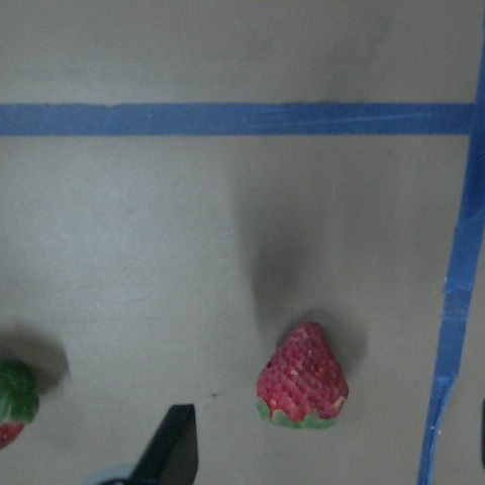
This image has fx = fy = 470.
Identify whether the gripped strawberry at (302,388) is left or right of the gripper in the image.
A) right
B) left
B)
